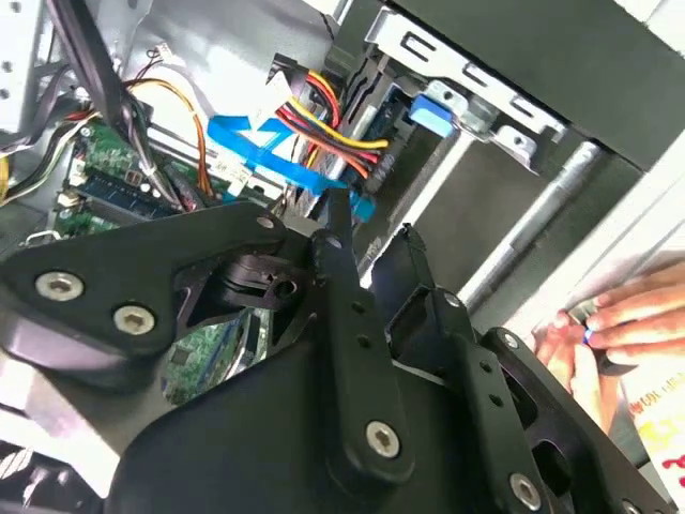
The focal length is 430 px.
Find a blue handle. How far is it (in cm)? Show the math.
Pixel: (437, 114)
Opposite edges: (412, 105), (453, 127)
Size in pixels = √((453 - 412)² + (127 - 105)²) = 47 px
True size ≈ 1.8 cm
Depth = focal length × true size / size in pixels = 430 × 1.8 / 47 = 16.5 cm
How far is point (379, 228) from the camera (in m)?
0.194
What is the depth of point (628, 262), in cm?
40.0
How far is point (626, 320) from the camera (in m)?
0.376
